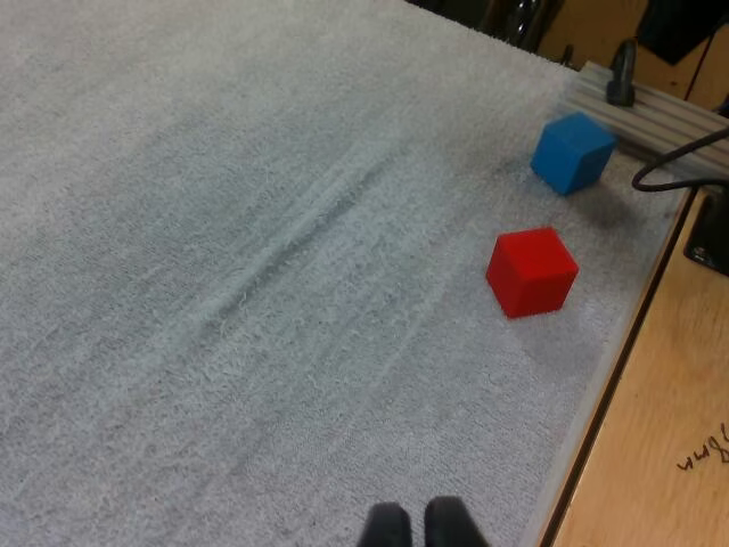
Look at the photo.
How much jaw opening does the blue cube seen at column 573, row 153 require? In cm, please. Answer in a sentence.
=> Measured across, the blue cube seen at column 573, row 153 comes to 5.5 cm.
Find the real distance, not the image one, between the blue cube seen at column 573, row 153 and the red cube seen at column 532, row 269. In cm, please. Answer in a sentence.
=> The estimated distance from the red cube seen at column 532, row 269 to the blue cube seen at column 573, row 153 is 12.9 cm.
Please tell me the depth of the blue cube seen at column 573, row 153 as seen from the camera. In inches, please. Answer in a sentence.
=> The depth of the blue cube seen at column 573, row 153 is 20.1 in.
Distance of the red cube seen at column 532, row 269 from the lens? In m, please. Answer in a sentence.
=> The z-distance from the camera to the red cube seen at column 532, row 269 is 0.428 m.
